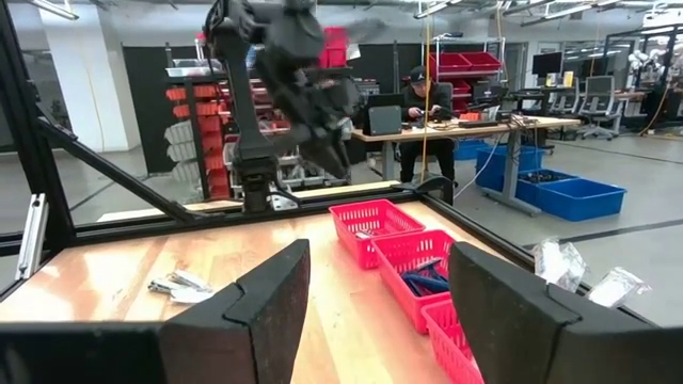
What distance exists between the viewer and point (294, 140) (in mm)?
440

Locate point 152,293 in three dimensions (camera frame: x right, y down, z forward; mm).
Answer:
(-266, 139, 473)

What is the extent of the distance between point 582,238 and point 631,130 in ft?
13.047

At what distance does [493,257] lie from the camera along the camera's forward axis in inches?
3.50

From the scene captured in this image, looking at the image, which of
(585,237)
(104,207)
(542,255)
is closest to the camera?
(542,255)

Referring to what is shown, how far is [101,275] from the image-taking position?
0.527 meters

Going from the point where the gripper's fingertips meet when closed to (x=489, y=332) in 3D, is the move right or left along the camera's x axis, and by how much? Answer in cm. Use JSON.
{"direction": "right", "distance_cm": 2.3}

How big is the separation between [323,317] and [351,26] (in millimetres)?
5040

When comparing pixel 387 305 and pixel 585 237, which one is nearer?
pixel 387 305

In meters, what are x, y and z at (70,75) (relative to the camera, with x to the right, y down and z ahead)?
(-3.541, -1.538, 4.420)

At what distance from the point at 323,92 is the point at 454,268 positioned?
0.419 meters

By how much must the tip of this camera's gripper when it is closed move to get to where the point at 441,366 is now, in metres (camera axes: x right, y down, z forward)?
(0.084, 0.149, 0.222)

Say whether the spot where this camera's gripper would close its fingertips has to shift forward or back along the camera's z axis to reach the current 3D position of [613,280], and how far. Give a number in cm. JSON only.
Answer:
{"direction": "forward", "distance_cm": 19.2}

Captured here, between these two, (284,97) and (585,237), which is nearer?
(284,97)

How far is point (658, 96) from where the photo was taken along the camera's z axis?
4.788 meters

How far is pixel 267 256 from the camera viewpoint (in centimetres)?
56.5

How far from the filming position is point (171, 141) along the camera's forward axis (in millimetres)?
2627

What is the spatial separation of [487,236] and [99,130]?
214.45 inches

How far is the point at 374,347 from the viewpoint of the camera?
36.2cm

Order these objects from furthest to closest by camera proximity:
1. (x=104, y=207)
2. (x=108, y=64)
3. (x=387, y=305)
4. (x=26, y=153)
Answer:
(x=108, y=64), (x=104, y=207), (x=26, y=153), (x=387, y=305)

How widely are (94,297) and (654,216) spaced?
353.2cm

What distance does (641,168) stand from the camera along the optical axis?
3.952 m

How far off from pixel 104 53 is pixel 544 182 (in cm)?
539.4

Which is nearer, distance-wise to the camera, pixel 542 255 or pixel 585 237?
pixel 542 255

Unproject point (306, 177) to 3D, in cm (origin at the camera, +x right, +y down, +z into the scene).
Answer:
(-25.2, -11.0, 235.8)

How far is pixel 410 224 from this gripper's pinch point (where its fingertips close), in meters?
0.460

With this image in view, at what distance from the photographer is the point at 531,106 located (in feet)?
15.524
